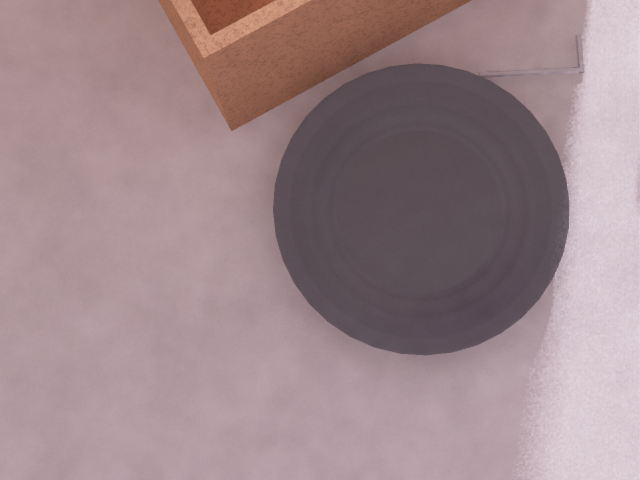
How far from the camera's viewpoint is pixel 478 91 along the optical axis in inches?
31.41

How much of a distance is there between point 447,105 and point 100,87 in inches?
9.66

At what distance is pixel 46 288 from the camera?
0.802m

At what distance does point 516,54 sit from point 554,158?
8.6 cm

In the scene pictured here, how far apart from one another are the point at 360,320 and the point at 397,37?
0.663ft

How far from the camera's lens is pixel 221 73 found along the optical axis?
68.8cm

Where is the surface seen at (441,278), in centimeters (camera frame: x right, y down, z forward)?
(8.3, 2.6, 79.4)

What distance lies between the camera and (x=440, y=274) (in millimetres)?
795

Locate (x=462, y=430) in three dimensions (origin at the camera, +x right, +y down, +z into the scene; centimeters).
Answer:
(9.6, 12.9, 78.3)

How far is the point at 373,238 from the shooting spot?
79.9 centimetres

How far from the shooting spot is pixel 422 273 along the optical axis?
795mm

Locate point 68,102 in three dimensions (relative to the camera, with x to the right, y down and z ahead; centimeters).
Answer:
(-17.8, -9.7, 82.1)

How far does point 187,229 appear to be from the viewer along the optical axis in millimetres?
806

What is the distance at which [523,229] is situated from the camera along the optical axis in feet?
2.599

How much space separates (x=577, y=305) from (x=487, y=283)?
0.212 ft

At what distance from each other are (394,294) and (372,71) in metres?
0.154

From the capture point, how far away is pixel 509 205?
79.9 cm

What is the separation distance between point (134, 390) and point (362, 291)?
0.556 feet
